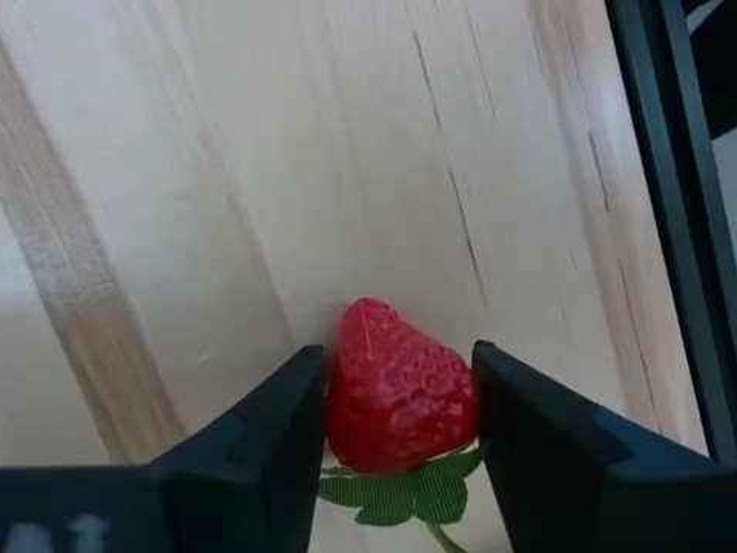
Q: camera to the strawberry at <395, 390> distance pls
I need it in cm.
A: It's about 9.2cm away.
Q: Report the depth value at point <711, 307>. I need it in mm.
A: Looks like 142mm.
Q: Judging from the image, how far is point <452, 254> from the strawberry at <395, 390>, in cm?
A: Best guess: 4.1cm.
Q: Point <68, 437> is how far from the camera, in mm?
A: Looks like 99mm.
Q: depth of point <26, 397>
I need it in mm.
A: Roughly 96mm from the viewpoint.
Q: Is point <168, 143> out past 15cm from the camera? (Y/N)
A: N
